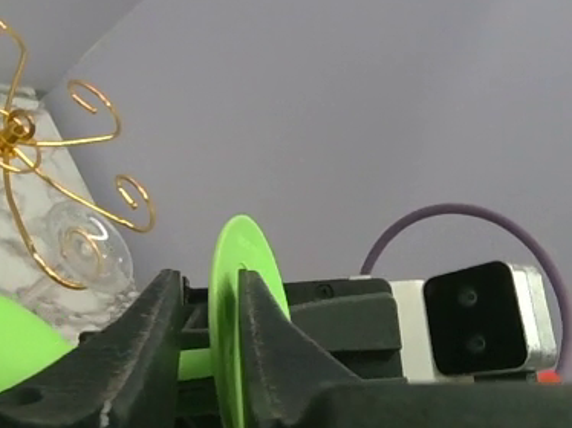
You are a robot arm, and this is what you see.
<question>Kindly provide the distance between the surface at [78, 378] and the surface at [87, 393]. Give it in centimetres.</question>
<answer>0.8 centimetres</answer>
<question>Looking at this photo, would you say the surface at [60, 89] is nearer to the camera than the surface at [234, 11]?
a: Yes b: No</question>
<answer>b</answer>
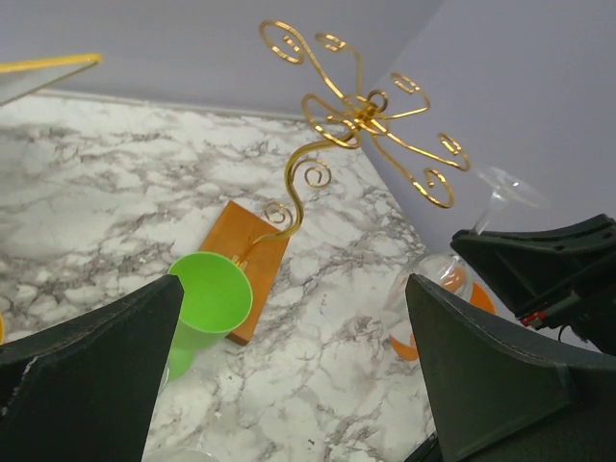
<question>Kindly provide the distance between the surface at [551, 195] and the surface at [556, 308].
a: 53.5 centimetres b: 24.5 centimetres</question>
<answer>a</answer>
<question>Looking at this photo, would you say the surface at [131, 286] is nearer to the camera than the surface at [556, 308]?
a: Yes b: No</question>
<answer>b</answer>
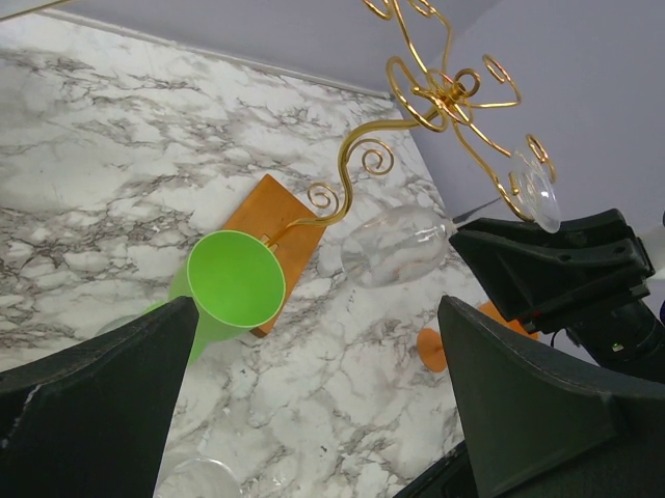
<question>Kindly provide the distance between the surface at [308, 240] and the surface at [527, 52].
a: 59.8 centimetres b: 112.4 centimetres c: 31.8 centimetres</question>
<answer>a</answer>
<question>Looking at this photo, would you say the surface at [95, 404] is nearer to the camera than the surface at [308, 240]?
a: No b: Yes</question>
<answer>b</answer>
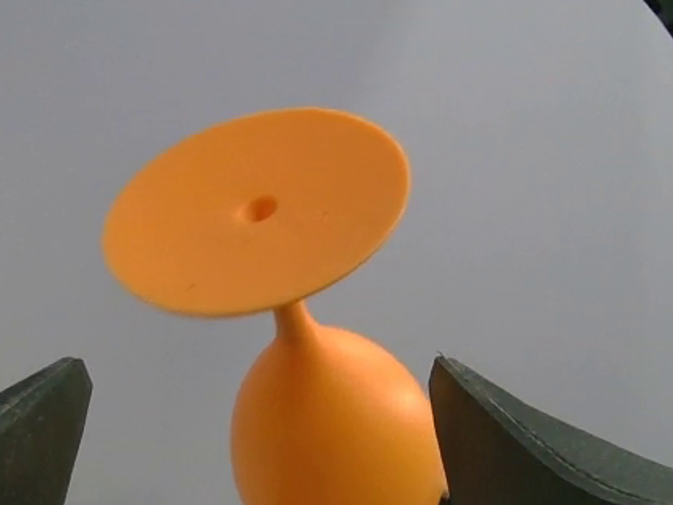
<question>Kindly provide the distance between the surface at [141, 394] and the surface at [208, 228].
a: 84.4 centimetres b: 54.3 centimetres c: 131.4 centimetres d: 34.9 centimetres</question>
<answer>b</answer>
<question>Looking at this photo, would you say the surface at [141, 394] is nearer to the camera than the surface at [208, 228]?
a: No b: Yes</question>
<answer>a</answer>
